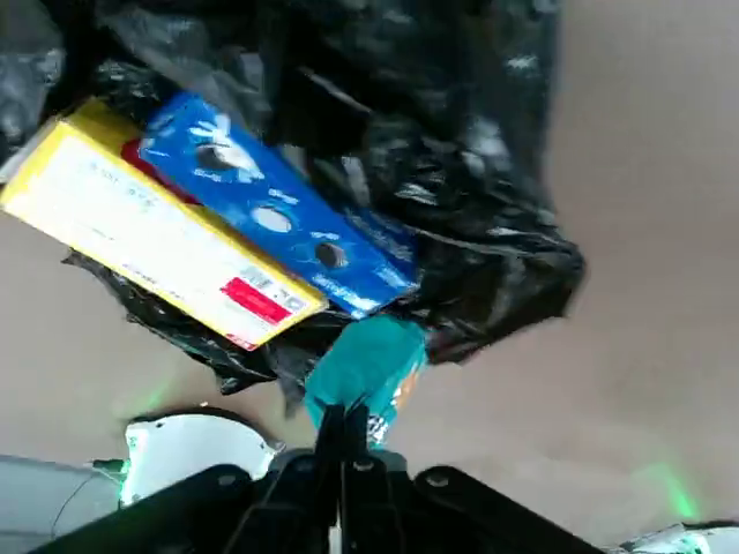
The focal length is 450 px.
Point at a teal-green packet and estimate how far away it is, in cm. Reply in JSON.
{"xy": [360, 367], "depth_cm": 16.9}
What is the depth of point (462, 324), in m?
0.354
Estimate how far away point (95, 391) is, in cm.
49.6
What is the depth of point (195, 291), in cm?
33.7
